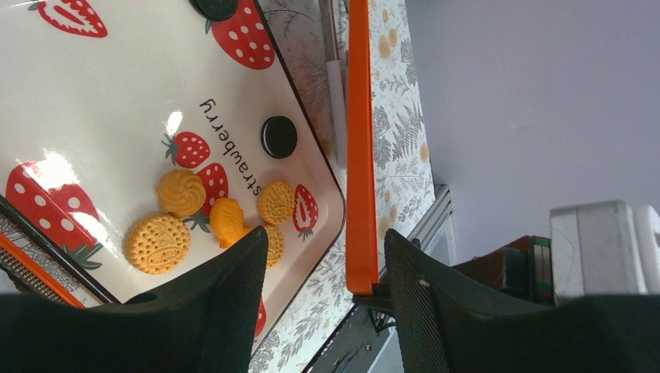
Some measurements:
How far to the left or right of where the gripper is pointing is the black cookie at (278,131)?
left by 2.2 in
How far should the end effector advance along its axis to be level with the strawberry tray at (147,87)?
~5.9 in
Is the strawberry tray at (147,87) further left than the gripper is? (Y/N)
Y
how far till the fingertips are even with the black cookie at (278,131)
~7.8 in
